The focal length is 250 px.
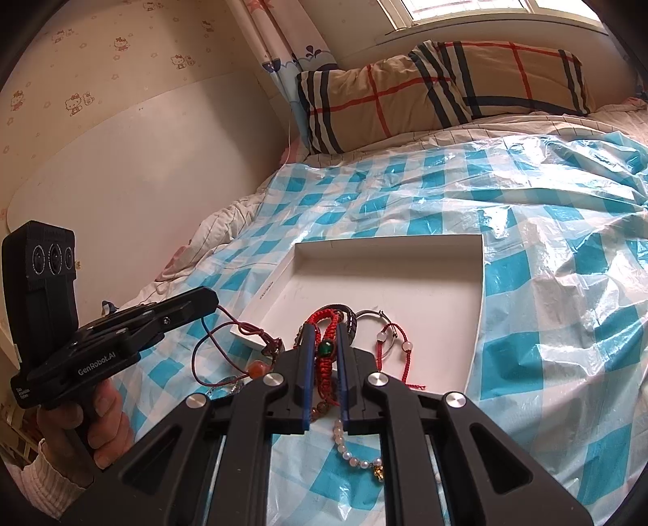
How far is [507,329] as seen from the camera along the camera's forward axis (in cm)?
17.5

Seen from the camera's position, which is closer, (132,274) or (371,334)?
(371,334)

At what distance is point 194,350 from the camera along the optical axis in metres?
0.34

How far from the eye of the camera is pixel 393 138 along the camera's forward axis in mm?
766

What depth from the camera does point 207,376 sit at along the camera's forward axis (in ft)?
1.00

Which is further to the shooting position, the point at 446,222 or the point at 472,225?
the point at 446,222

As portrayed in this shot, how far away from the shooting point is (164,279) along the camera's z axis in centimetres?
62.2

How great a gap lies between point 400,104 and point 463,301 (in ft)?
2.52

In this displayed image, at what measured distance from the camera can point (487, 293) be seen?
219 mm

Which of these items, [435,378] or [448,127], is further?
[448,127]

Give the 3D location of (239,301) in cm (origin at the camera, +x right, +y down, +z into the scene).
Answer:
(-14.8, 5.1, 40.8)

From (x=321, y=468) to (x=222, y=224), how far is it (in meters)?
0.71

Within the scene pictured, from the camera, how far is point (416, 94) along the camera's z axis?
64.8 centimetres

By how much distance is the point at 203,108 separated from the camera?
824 millimetres

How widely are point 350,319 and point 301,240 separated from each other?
0.897 ft

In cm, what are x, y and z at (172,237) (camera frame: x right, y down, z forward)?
(-55.5, -12.2, 77.7)

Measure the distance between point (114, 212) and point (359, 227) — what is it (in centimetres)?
78.4

